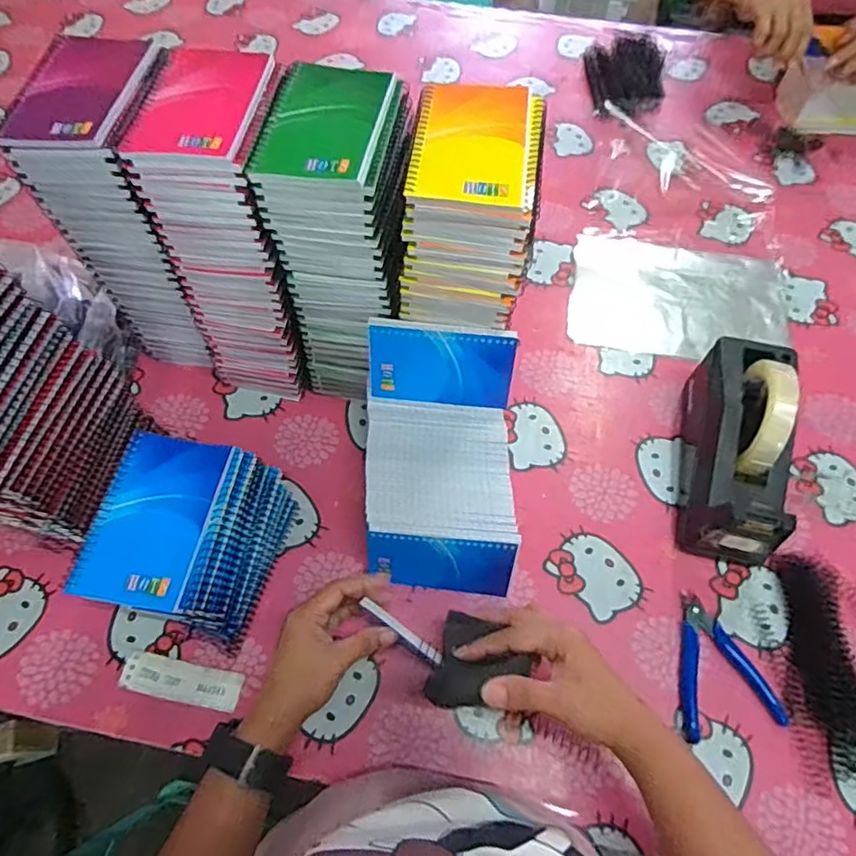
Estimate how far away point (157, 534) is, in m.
0.427
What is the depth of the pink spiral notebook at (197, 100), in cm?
43.4
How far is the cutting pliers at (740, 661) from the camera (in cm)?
50.5
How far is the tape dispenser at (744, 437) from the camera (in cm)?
54.5
